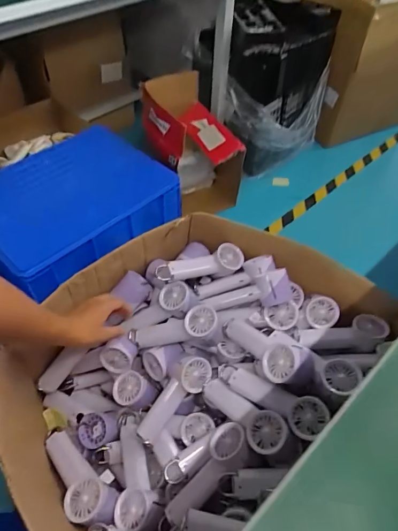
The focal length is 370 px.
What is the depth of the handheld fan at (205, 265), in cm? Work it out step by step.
Edge pixels: (159, 280), (242, 251)
True size ≈ 18.3 cm
Apparent size = √((242 - 159)² + (280 - 251)²) = 88 px
Distance = focal length × true size / apparent size = 370 × 18.3 / 88 = 76.9 cm
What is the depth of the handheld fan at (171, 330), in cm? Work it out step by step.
Edge pixels: (129, 333), (218, 322)
True size ≈ 17.6 cm
Apparent size = √((218 - 129)² + (333 - 322)²) = 90 px
Distance = focal length × true size / apparent size = 370 × 17.6 / 90 = 72.4 cm
